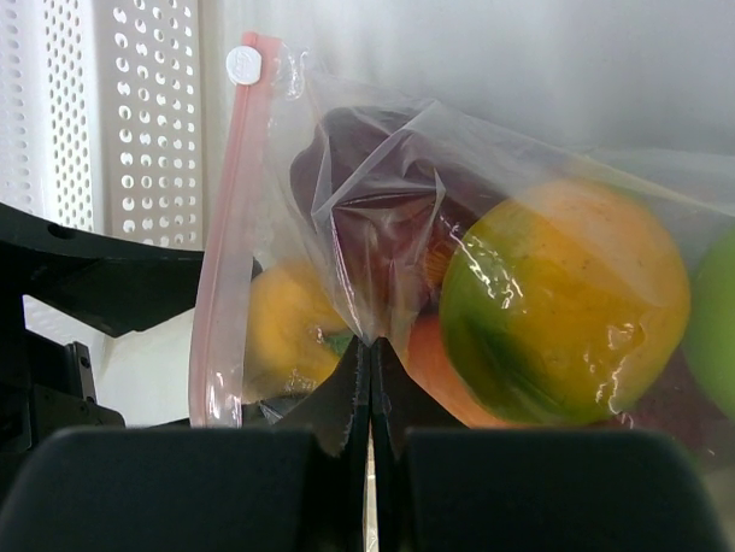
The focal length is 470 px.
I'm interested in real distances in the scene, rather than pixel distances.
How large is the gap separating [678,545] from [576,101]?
203 millimetres

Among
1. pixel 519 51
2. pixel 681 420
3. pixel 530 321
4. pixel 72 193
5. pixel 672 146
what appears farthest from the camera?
pixel 72 193

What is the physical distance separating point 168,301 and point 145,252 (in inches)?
1.14

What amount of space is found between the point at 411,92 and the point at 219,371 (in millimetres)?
159

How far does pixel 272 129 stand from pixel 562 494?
207 mm

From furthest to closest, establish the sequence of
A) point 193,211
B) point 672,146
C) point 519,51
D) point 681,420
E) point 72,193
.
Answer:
point 72,193 → point 193,211 → point 519,51 → point 672,146 → point 681,420

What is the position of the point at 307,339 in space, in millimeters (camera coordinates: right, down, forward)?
(-24, 25, 188)

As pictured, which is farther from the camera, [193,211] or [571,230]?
[193,211]

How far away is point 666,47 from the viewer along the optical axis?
179 mm

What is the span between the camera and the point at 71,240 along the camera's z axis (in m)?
0.178

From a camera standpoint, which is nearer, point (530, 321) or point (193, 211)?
point (530, 321)

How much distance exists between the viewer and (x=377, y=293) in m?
0.170

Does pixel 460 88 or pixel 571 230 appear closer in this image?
pixel 571 230

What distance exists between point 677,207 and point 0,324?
0.242 metres

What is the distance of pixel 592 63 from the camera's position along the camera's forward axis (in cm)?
19.3

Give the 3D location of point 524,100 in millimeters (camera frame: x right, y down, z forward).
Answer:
(69, -77, 207)

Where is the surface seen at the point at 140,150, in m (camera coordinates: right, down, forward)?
(-0.122, -0.068, 0.255)

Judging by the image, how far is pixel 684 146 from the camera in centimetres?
17.9

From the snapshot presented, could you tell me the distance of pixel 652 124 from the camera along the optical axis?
0.184 metres

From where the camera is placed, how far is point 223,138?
299 mm

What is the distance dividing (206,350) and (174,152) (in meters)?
0.142

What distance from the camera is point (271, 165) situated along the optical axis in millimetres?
212

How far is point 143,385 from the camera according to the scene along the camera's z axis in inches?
14.61
